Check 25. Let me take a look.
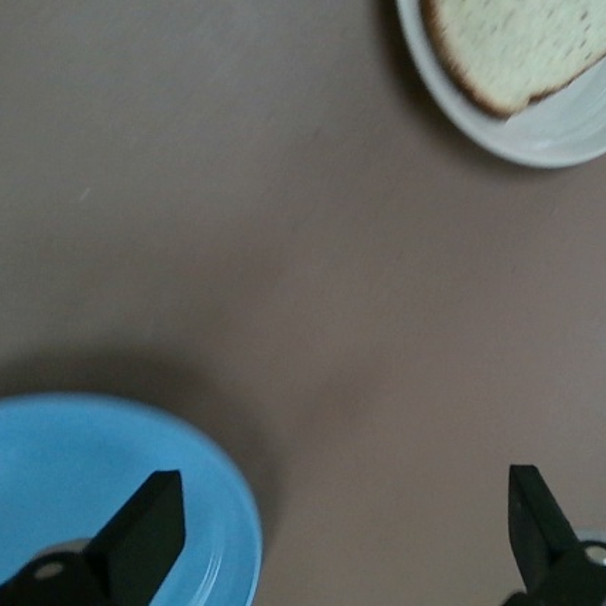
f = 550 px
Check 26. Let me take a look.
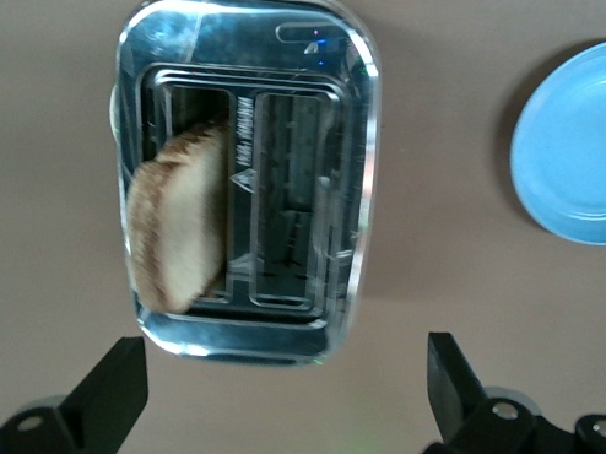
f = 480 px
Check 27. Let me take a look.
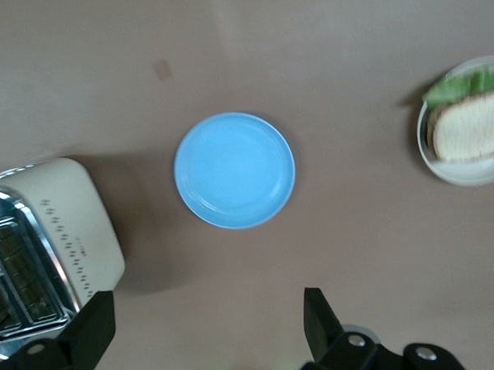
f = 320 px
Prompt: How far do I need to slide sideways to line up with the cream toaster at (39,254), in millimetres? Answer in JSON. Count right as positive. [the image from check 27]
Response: {"right_mm": -233}

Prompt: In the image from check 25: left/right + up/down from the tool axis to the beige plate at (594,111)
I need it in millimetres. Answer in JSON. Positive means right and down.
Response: {"right_mm": 138, "down_mm": -145}

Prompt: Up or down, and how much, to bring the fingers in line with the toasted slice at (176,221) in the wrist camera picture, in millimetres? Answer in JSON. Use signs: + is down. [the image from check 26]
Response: {"down_mm": -23}

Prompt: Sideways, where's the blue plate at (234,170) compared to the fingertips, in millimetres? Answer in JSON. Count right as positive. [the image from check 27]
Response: {"right_mm": 14}

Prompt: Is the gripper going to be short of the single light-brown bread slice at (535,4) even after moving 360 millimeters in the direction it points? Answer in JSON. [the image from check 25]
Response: {"answer": false}

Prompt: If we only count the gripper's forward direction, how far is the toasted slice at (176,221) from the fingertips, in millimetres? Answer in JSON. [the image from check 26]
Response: {"answer_mm": 98}

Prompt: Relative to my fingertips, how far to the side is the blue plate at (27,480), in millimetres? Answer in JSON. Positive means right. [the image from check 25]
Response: {"right_mm": -158}

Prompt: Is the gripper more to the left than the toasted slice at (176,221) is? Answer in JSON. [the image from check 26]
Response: {"answer": false}

